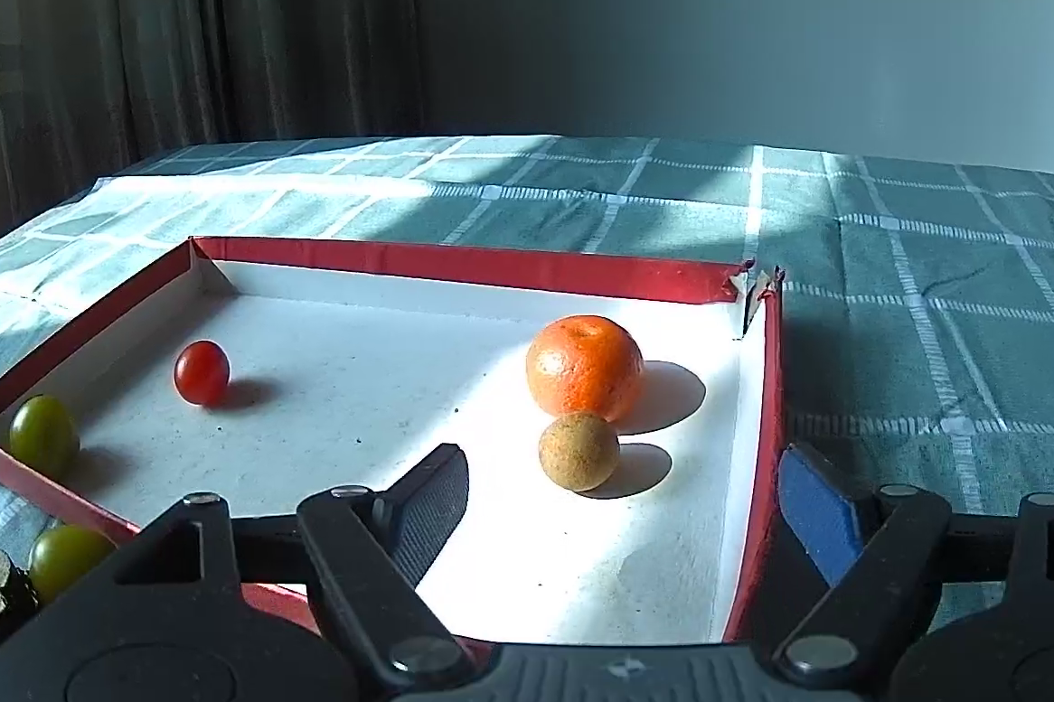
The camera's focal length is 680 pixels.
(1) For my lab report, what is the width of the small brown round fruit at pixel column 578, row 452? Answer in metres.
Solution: 0.026 metres.
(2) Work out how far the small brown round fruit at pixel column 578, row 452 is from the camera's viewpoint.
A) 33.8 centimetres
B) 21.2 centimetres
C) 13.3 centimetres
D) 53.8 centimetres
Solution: B
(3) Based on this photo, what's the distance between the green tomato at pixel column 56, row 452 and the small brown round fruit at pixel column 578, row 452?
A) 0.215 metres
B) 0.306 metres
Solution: A
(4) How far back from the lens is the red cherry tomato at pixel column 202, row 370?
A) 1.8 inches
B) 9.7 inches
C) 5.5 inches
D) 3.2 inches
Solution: B
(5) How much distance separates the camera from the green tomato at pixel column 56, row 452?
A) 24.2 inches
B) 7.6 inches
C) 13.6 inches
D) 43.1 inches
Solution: B
